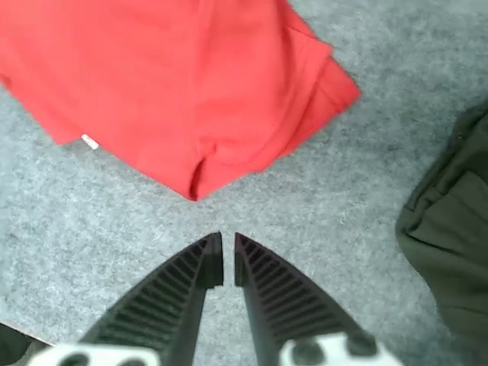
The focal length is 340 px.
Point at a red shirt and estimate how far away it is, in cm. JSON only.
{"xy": [168, 85], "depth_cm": 20.7}
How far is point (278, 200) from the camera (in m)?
0.25
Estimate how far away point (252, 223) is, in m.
0.25
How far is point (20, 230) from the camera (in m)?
0.28
